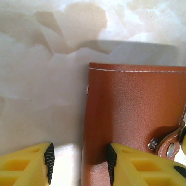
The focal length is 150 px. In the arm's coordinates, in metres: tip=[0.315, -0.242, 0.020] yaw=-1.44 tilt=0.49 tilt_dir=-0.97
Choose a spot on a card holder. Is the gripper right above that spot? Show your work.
Card holder: at (136, 109)
Spot straight below the gripper: (80, 149)
Error right in the image ≈ 0.031 m
Error up in the image ≈ 0.025 m
Image right, in the arm's axes = (cos(yaw), sin(yaw)) = (cos(-1.44), sin(-1.44)) = (0.130, -0.991)
Image up, in the arm's axes = (-sin(yaw), cos(yaw)) = (0.991, 0.130)
Move = error right × image right + error up × image up = 0.031 × (0.130, -0.991) + 0.025 × (0.991, 0.130) = (0.029, -0.027) m
New position = tip + move = (0.315, -0.242) + (0.029, -0.027) = (0.344, -0.269) m
Length of the move = √(0.029² + (-0.027)²) = 0.040 m
Lined up (within 0.02 m)? 0.040 ≥ 0.02, so no
